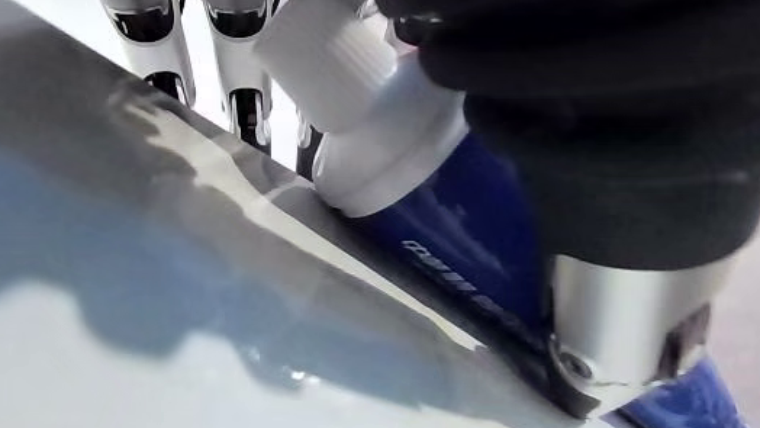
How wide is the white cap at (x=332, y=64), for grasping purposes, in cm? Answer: 2.3 cm
